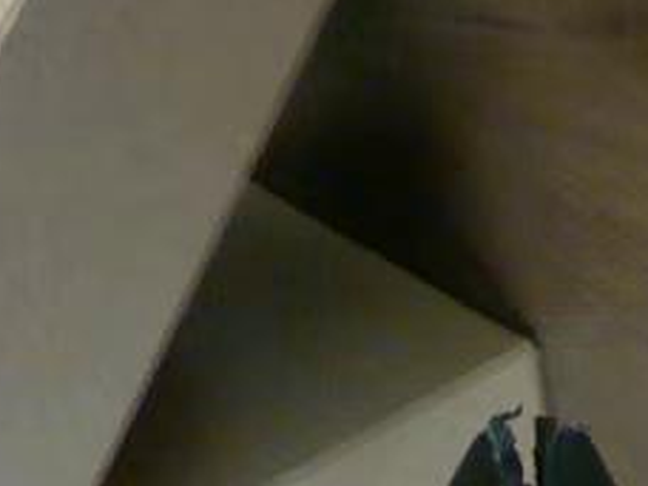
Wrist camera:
Work out how far pixel (x=106, y=78) is from the camera's viewpoint.
(A) 9.1 cm
(B) 13.5 cm
(C) 4.1 cm
(D) 6.1 cm
(B)
Estimate how far from the lens pixel (x=12, y=282) is.
(A) 25.1 cm
(B) 13.9 cm
(B)
Check whether pixel (x=618, y=69) lies at a greater depth than pixel (x=603, y=476).
(A) No
(B) Yes
(B)
What's the camera depth reading for pixel (x=629, y=106)?
(A) 14.0 cm
(B) 8.3 cm
(A)
How far away does pixel (x=135, y=169) sit from the point where this was shot?
(A) 7.7 cm
(B) 14.1 cm
(B)
How far does the camera sit from pixel (x=117, y=177)?
(A) 14.0 cm
(B) 29.3 cm
(C) 6.7 cm
(A)
how far apart pixel (x=106, y=78) and pixel (x=629, y=106)
(A) 40.7 cm
(B) 7.8 cm
(C) 13.5 cm
(D) 23.4 cm
(B)
